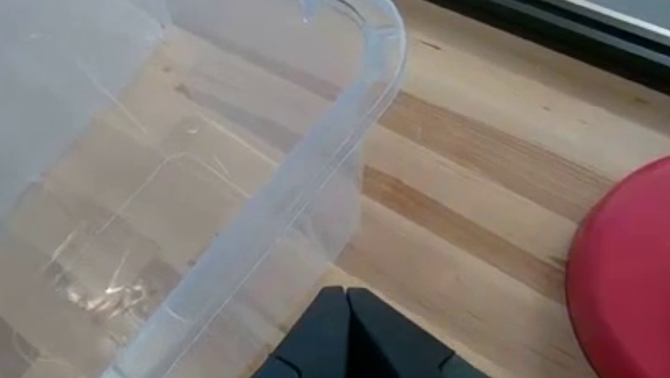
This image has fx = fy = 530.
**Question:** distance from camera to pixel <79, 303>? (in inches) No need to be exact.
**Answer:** 12 in

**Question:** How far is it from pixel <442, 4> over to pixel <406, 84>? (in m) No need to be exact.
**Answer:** 0.07 m

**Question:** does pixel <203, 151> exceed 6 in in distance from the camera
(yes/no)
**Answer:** yes

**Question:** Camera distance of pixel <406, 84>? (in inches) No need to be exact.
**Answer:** 14 in

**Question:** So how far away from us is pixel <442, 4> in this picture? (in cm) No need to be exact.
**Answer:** 37 cm

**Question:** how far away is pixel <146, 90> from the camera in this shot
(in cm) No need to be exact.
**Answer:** 37 cm

